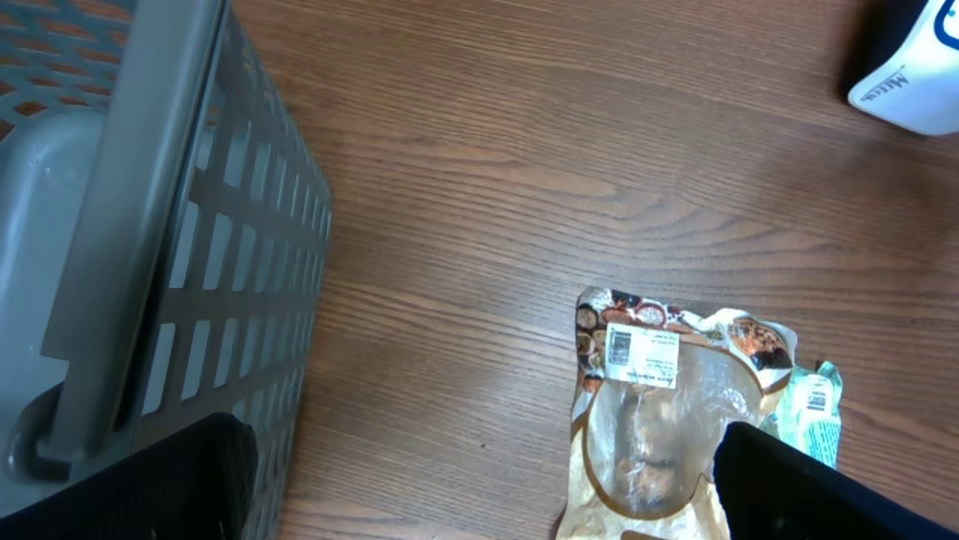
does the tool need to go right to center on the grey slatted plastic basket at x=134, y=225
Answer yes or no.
no

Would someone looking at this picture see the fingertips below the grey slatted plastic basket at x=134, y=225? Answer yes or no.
yes

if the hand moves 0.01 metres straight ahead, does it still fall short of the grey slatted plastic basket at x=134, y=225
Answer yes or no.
yes

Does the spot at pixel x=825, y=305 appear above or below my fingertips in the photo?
above

